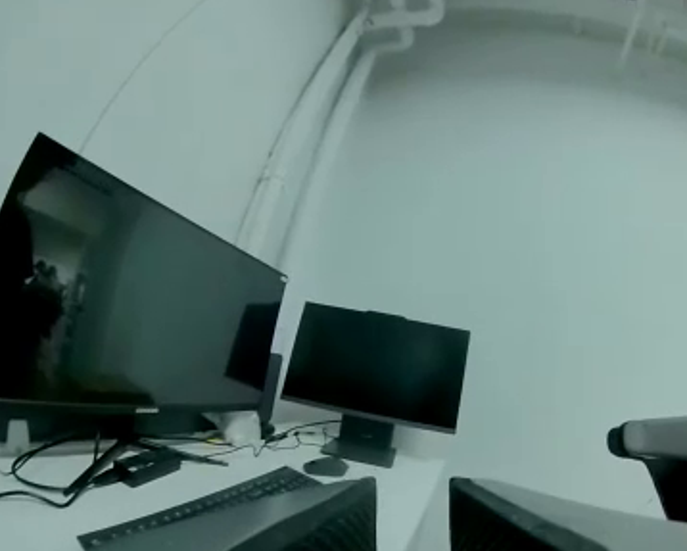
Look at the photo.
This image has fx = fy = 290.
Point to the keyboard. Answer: (187, 509)
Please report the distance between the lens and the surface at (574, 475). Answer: 659mm
